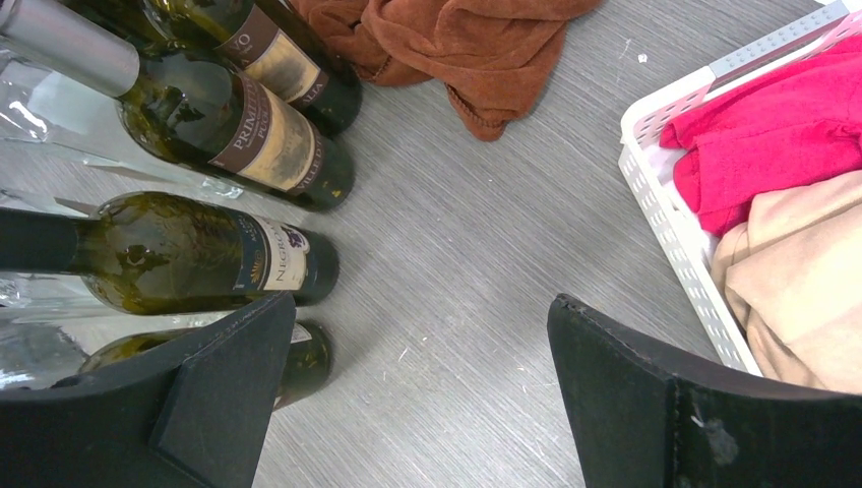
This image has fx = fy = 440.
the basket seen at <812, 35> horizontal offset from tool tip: Right: 24.5cm.
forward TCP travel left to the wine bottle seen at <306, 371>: 7.4cm.
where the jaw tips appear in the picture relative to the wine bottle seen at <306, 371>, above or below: Above.
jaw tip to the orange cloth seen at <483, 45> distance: 30.0cm.
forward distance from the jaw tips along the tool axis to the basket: 19.4cm.
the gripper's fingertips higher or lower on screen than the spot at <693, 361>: Higher.
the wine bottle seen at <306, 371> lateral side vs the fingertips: Left.
